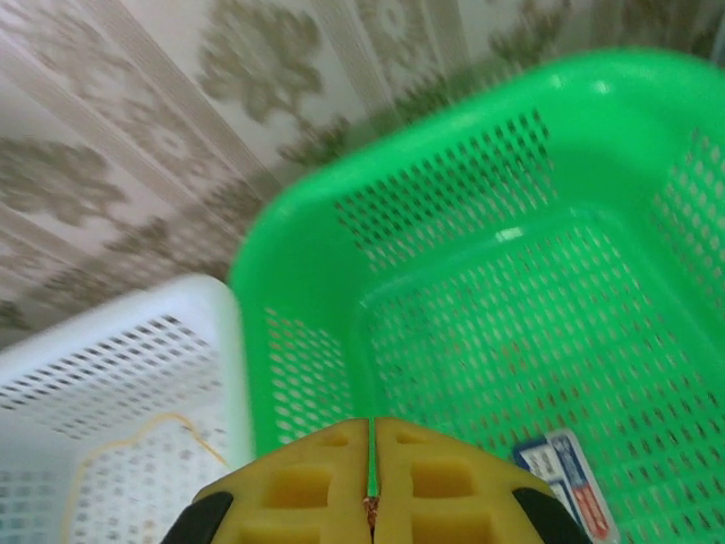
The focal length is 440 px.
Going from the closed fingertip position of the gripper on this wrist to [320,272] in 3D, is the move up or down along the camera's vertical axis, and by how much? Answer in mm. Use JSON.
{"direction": "up", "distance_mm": 35}

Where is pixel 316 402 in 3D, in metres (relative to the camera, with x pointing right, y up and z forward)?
(-0.028, -0.073, 0.248)

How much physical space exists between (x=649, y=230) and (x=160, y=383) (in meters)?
0.335

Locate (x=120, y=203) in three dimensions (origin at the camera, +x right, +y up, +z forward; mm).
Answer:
(-156, 43, 279)

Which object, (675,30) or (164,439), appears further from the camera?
(164,439)

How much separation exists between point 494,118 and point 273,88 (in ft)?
0.403

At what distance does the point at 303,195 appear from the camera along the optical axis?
261mm

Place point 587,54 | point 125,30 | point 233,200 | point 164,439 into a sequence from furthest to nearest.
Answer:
point 164,439 > point 233,200 > point 587,54 > point 125,30

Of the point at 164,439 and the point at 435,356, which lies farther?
the point at 164,439

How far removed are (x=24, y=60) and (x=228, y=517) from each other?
23.7cm

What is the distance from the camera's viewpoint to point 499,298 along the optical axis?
0.935 ft

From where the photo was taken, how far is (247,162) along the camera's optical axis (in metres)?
0.279

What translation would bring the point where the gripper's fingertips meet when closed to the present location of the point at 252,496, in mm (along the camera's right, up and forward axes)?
(-18, 3, -30)

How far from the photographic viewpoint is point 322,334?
0.287m

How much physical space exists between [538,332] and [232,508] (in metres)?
0.240

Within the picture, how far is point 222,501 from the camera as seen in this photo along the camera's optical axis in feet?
0.204

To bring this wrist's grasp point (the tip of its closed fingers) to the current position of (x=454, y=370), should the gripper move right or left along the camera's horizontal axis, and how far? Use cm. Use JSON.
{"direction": "right", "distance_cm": 5.4}

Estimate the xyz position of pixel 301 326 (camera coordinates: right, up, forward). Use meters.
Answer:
(-0.039, -0.034, 0.271)

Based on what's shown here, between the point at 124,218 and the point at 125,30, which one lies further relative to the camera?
the point at 124,218

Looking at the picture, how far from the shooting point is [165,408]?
1.088 feet

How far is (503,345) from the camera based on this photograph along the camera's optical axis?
0.890 ft

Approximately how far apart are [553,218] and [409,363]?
135mm

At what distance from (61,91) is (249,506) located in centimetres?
23.8

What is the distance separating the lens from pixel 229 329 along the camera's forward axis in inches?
8.91

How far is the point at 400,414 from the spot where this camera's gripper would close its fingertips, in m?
0.193

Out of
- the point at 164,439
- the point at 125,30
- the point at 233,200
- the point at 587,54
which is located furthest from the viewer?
the point at 164,439

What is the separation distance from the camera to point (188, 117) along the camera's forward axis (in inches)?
9.61
